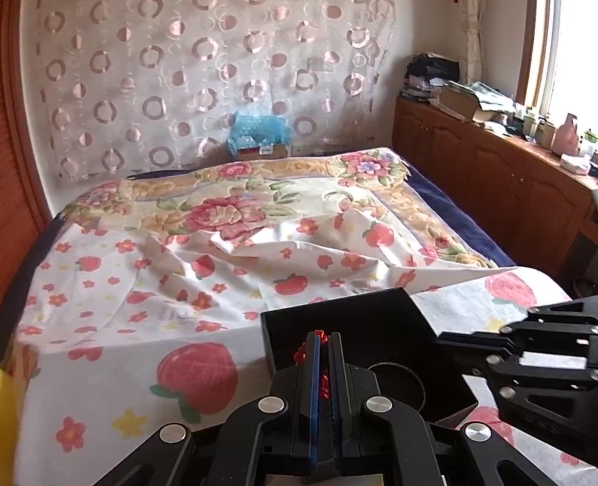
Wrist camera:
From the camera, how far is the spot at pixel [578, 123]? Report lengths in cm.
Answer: 99.4 cm from the camera.
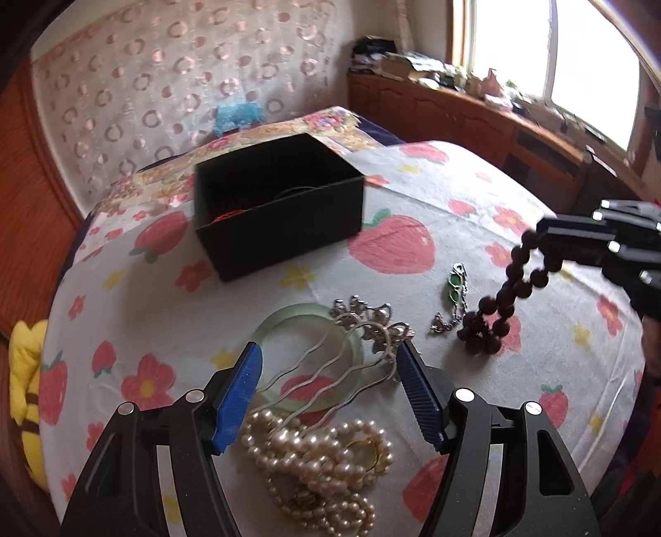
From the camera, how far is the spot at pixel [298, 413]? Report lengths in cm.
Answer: 12.7 cm from the camera.
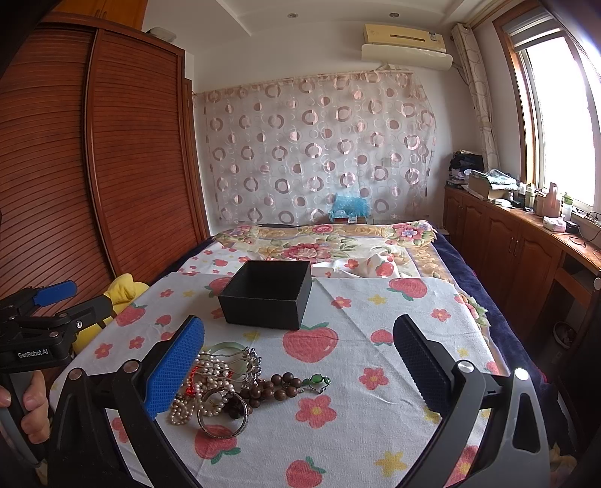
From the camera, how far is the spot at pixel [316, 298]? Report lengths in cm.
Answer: 41.3 cm from the camera.
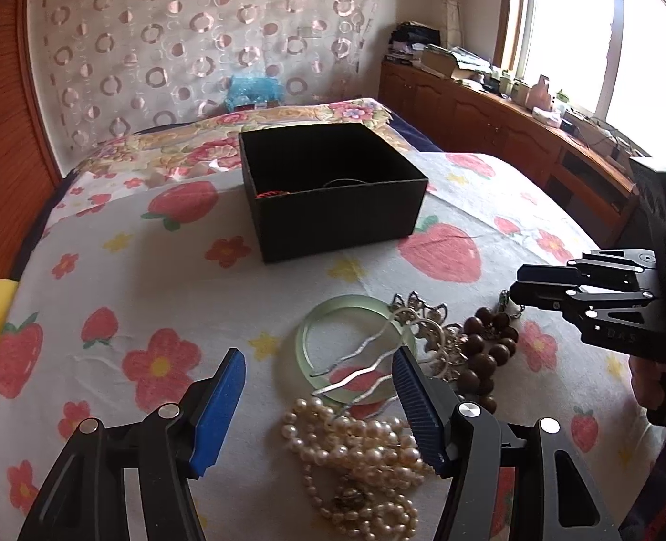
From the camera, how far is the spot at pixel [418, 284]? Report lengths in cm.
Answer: 20.9 cm from the camera.
